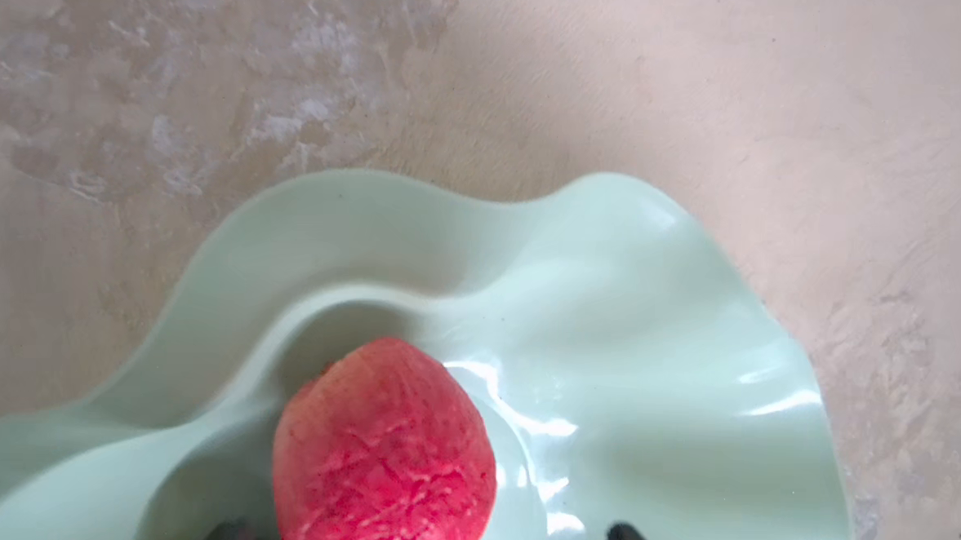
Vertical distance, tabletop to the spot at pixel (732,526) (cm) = 4
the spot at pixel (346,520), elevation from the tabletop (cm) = 5
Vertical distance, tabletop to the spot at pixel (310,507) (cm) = 5
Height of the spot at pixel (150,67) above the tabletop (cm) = 0
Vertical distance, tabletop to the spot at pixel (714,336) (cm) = 6
